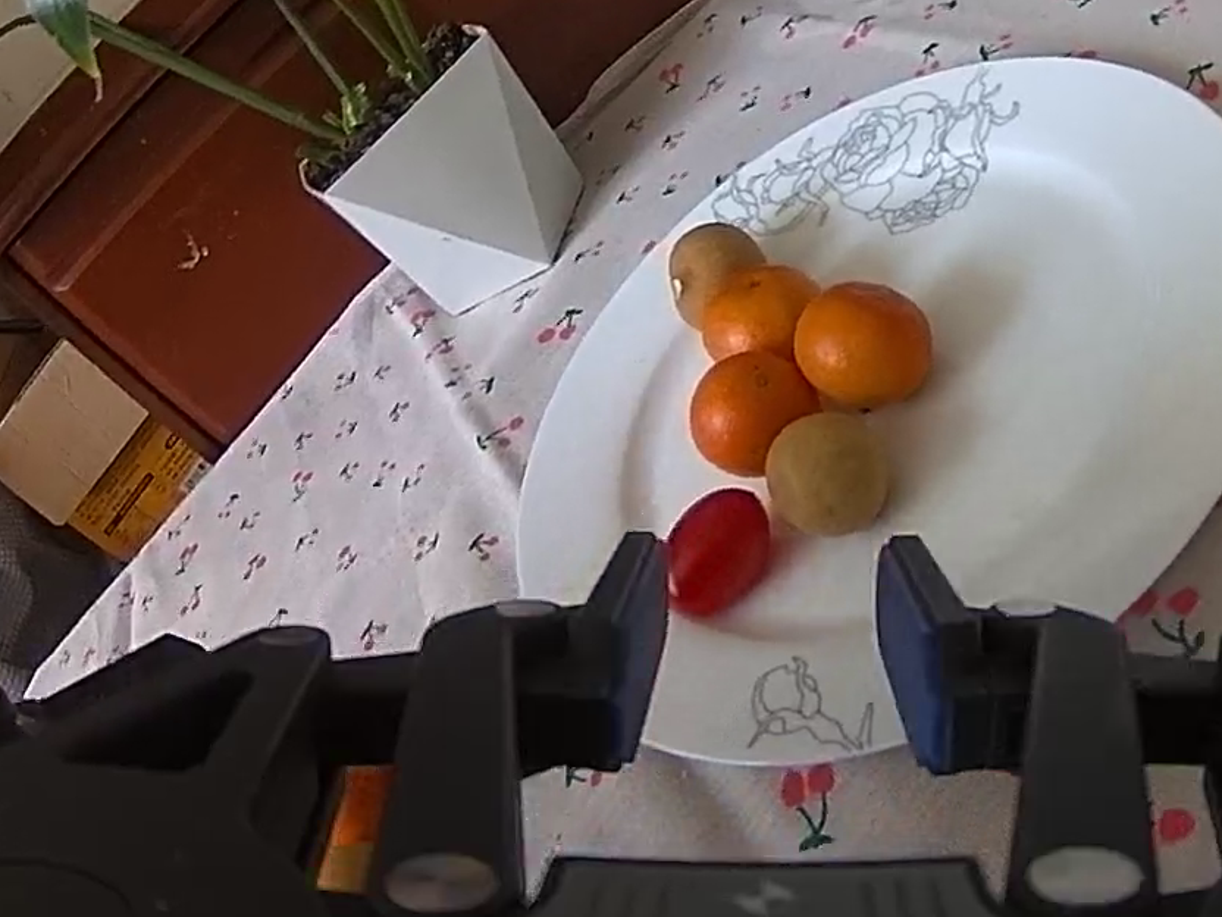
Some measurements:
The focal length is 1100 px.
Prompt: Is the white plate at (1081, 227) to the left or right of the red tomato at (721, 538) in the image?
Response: right

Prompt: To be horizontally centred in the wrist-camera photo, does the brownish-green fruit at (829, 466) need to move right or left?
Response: left

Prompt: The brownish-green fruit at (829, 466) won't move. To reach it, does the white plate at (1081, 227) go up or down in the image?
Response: down

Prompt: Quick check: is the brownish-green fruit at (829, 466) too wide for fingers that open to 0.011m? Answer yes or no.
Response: yes

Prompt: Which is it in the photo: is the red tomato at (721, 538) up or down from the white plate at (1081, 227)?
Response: down

